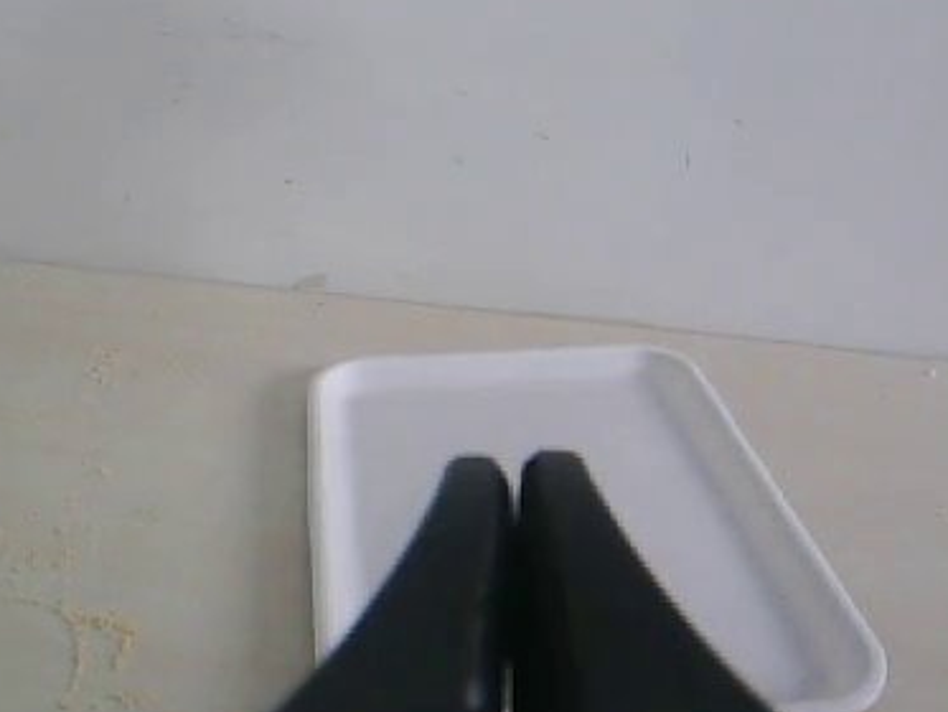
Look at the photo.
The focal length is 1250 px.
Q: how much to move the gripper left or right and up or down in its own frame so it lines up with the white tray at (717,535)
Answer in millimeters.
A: right: 86 / down: 240
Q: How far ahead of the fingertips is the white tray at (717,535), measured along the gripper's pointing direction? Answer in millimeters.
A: 343
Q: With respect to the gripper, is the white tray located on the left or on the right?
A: right
